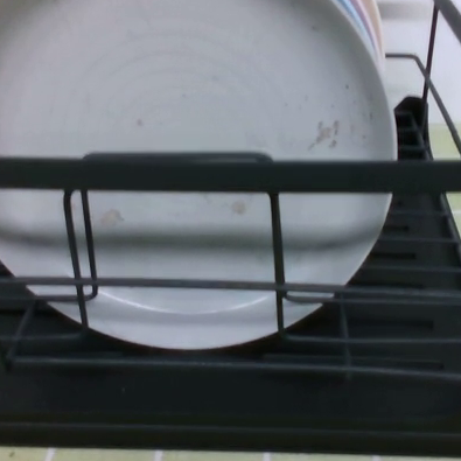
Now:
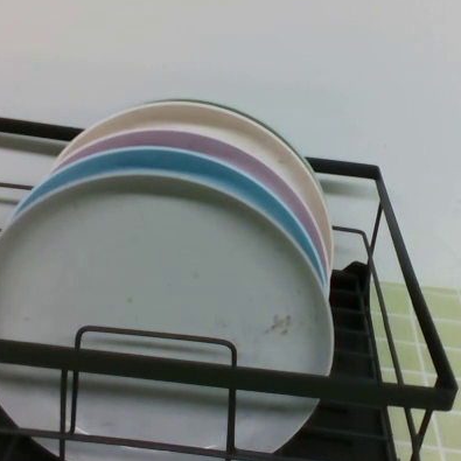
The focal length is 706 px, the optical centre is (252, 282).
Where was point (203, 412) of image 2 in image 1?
[246, 259]
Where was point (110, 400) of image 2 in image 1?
[135, 255]
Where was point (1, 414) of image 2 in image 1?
[16, 285]
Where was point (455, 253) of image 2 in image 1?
out of view
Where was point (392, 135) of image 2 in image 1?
out of view
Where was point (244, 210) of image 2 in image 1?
out of view
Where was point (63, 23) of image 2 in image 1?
out of view
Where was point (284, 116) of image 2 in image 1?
out of view
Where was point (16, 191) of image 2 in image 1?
hidden
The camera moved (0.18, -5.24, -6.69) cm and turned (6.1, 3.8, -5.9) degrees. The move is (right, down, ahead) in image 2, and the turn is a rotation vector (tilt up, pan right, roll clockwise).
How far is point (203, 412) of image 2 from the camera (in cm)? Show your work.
In image 1: (246, 259)
Lens distortion: small
Corrected for the turn = (246, 259) rotated by (-6.1, -3.8, 5.9) degrees = (198, 331)
Shift in y = 331 - 412 = -81 px
Pixels from centre = 331 - 282 = 49 px
Depth = (focal length * move down - pixels from centre * move ahead) / shift = (706 * (-5.24) - 49 * (-6.69)) / (-81) = (-3699.44 - (-327.81)) / (-81) = -3371.63 / (-81) = 41.6 cm
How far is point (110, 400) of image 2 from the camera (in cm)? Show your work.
In image 1: (135, 255)
Lens distortion: small
Corrected for the turn = (135, 255) rotated by (-6.1, -3.8, 5.9) degrees = (86, 316)
Shift in y = 316 - 400 = -84 px
Pixels from centre = 316 - 282 = 34 px
Depth = (focal length * move down - pixels from centre * move ahead) / shift = (706 * (-5.24) - 34 * (-6.69)) / (-84) = (-3699.44 - (-227.46)) / (-84) = -3471.98 / (-84) = 41.3 cm
